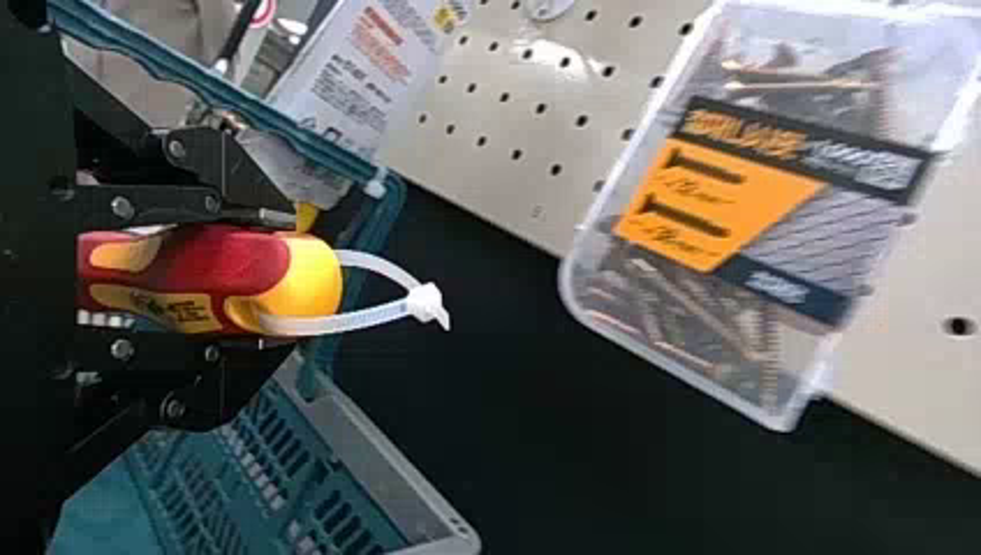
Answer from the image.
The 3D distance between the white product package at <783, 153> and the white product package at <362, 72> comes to 7.4 inches.
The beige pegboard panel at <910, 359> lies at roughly 6.7 inches from the camera.
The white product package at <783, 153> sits 4.6 inches from the camera.
